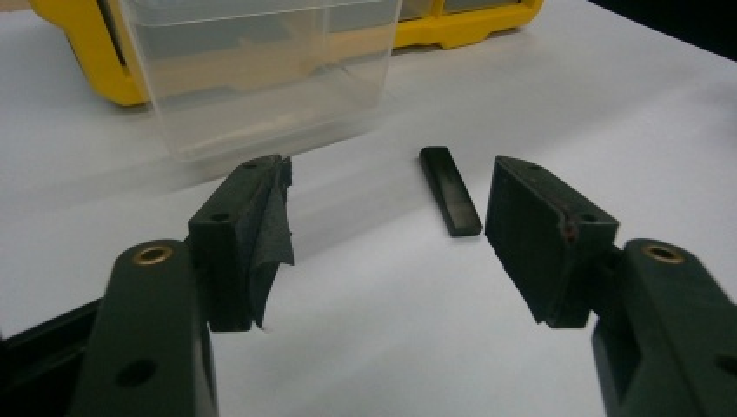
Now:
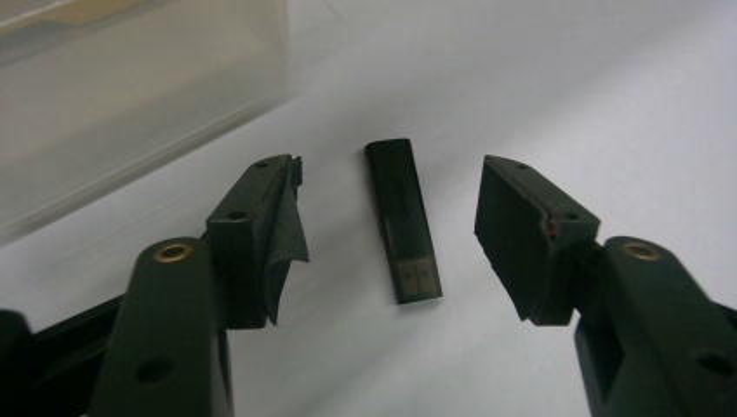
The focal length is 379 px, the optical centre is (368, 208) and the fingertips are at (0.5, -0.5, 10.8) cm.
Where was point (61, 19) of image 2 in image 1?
[233, 86]
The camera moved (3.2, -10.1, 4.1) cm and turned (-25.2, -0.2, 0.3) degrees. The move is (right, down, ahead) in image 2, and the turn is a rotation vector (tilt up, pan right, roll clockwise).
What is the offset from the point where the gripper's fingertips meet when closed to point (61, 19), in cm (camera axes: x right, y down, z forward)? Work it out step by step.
Match in image 1: (233, 86)
Lens distortion: small
With the camera's turn undone = (233, 86) rotated by (25.2, 0.2, -0.3) degrees = (193, -144)
Disparity in y = -144 − 19 = -163 px
Pixels from centre = -144 − 208 = -352 px
Depth = (focal length × move down − pixels from centre × move ahead) ÷ disparity = (379 × (-10.1) − (-352) × 4.1) ÷ (-163) = (-3827.9 − (-1443.2)) ÷ (-163) = -2384.7 ÷ (-163) = 14.6 cm
Right of the camera = (x − centre x) × depth ÷ focal length = (61 − 368) × 14.6 ÷ 379 = -11.8 cm
Down from the camera = (y − centre y) × depth ÷ focal length = (19 − 208) × 14.6 ÷ 379 = -7.3 cm
From the fingertips = (right, down, depth) − fingertips = (-11.8, -7.3, 14.6) − (0.5, -0.5, 10.8) = (-12.3, -6.8, 3.8) cm
Would the fingertips close on that exact spot? no
